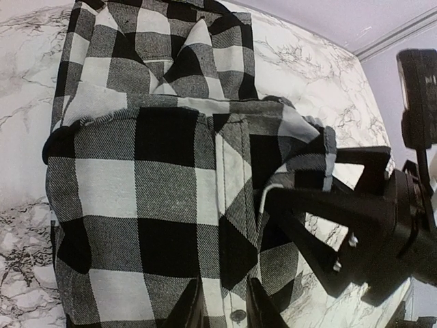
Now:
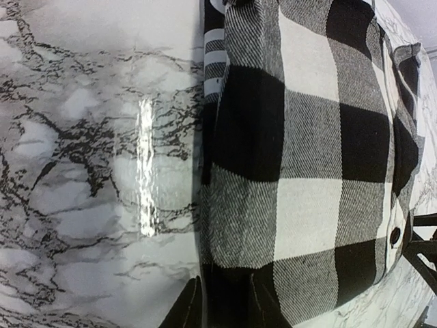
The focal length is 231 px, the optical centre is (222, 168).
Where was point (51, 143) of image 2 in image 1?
[3, 263]
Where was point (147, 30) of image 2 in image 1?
[31, 187]
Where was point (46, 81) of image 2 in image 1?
out of view
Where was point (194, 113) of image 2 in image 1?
hidden
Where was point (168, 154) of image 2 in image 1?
hidden
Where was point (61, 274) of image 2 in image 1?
[23, 326]
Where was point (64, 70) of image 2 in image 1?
out of view
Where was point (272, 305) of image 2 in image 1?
on the gripper
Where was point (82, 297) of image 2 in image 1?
out of view
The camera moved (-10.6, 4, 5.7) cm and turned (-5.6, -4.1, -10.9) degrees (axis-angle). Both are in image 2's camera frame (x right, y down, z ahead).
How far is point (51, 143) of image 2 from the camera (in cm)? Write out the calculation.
Match in image 1: (3, 263)
Lens distortion: too large to triangulate
Estimated depth: about 7.5 cm
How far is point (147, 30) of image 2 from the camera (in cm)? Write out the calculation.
Match in image 1: (31, 187)
Lens distortion: too large to triangulate
Estimated depth: about 9.5 cm
